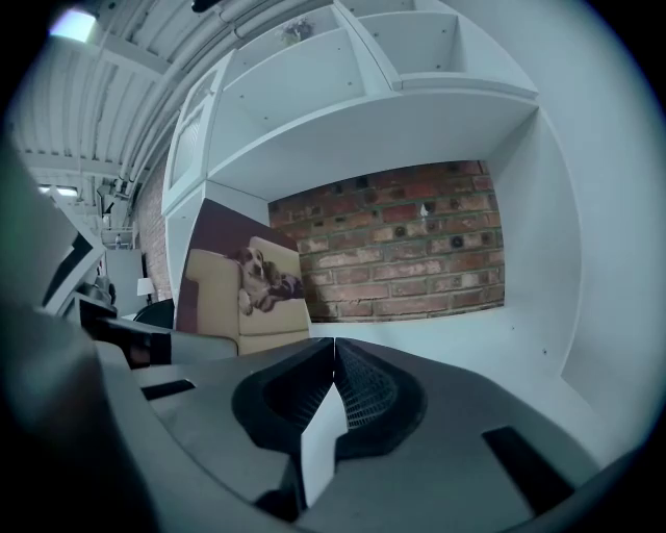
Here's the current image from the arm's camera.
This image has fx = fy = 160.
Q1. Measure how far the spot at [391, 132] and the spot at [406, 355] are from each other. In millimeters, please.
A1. Roughly 350 mm.

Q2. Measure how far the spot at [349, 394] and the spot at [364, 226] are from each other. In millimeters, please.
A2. Roughly 462 mm.

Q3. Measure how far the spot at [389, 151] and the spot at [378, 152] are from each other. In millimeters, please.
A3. Roughly 27 mm.

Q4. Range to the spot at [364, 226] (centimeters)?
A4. Its depth is about 49.1 cm.

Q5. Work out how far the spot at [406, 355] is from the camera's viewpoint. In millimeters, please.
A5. It's 76 mm away.

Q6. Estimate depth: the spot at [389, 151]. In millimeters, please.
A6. The camera is 306 mm from the spot at [389, 151].

